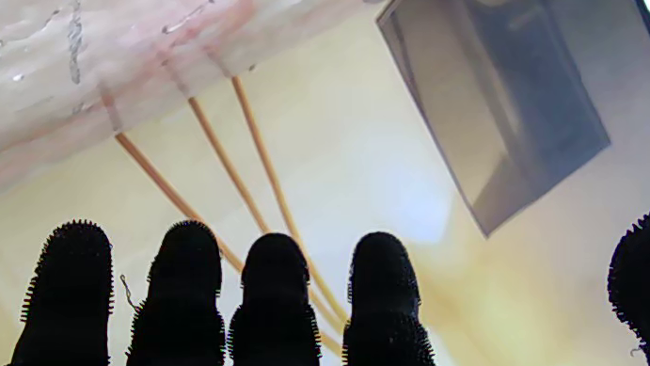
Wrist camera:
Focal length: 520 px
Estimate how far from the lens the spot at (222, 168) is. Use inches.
24.5 inches
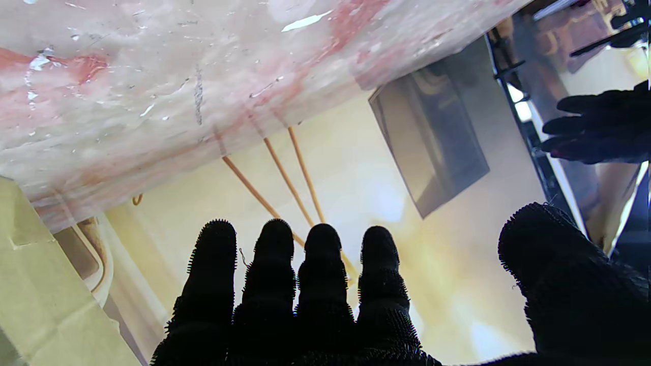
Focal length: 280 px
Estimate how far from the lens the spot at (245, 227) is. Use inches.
22.6 inches
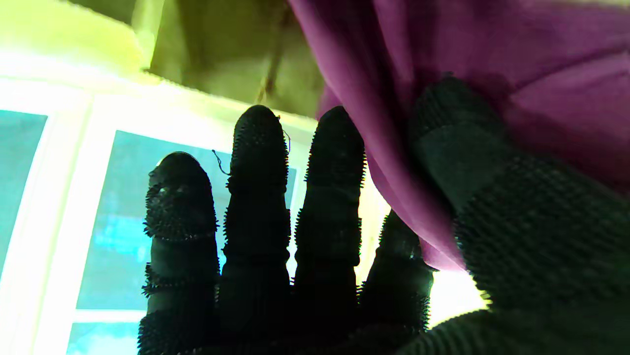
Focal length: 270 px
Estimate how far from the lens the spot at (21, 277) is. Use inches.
10.3 inches
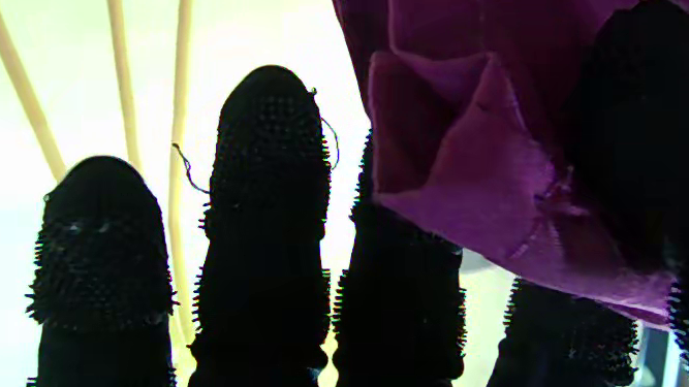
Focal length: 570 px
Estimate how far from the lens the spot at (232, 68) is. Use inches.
20.5 inches
